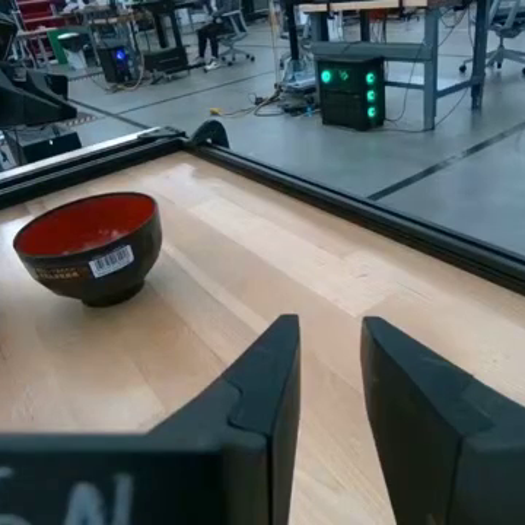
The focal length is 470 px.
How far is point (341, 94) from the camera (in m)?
3.745
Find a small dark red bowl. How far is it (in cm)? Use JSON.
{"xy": [92, 270], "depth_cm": 34.7}
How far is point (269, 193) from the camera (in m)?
0.560
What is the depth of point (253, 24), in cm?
533.8
